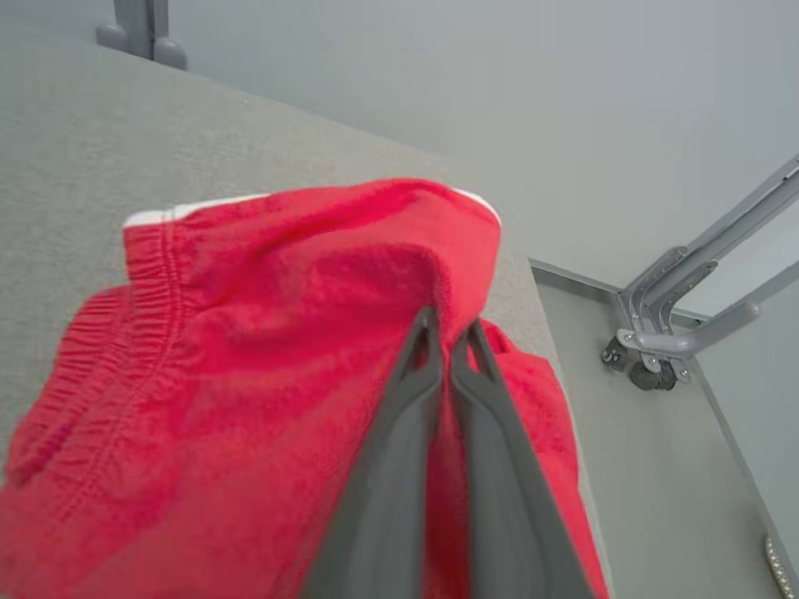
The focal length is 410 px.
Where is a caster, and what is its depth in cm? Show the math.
Pixel: (649, 381)
Edges: (628, 375), (675, 375)
Size in pixels = 675 − 628 = 47 px
Physical size ≈ 10.7 cm
Depth = focal length × physical size / size in pixels = 410 × 10.7 / 47 = 93.3 cm
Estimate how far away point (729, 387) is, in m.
0.83
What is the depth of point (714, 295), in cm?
98.6
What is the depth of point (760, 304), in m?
0.84
